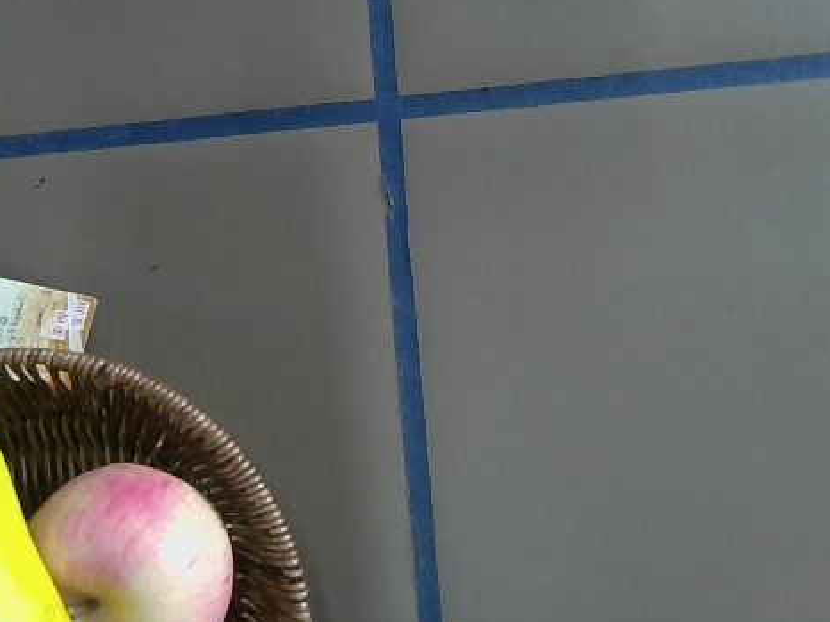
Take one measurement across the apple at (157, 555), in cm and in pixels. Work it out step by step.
Real size ≈ 6.7 cm
Opposite edges: (41, 555), (232, 555)
Size in the image = 232 - 41 = 191 px
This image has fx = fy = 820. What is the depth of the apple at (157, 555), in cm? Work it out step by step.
Distance from the camera = focal length * real size / size in the image = 820 * 6.7 / 191 = 28.8 cm
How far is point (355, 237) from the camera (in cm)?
35.8
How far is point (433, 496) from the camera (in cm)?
35.6
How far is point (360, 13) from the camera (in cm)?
35.6
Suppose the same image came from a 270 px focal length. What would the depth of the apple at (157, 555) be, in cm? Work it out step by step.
Distance from the camera = focal length * real size / size in the image = 270 * 6.7 / 191 = 9.5 cm
